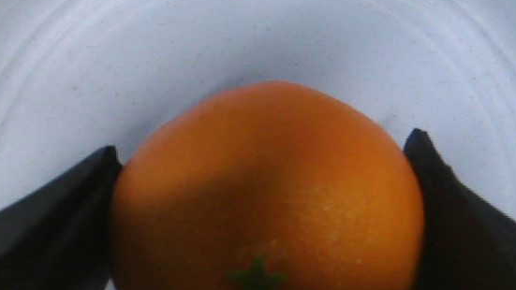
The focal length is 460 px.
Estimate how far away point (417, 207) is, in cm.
9.5
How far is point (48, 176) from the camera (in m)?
0.150
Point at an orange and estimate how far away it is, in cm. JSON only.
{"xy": [268, 209], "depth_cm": 8.2}
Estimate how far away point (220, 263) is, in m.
0.080
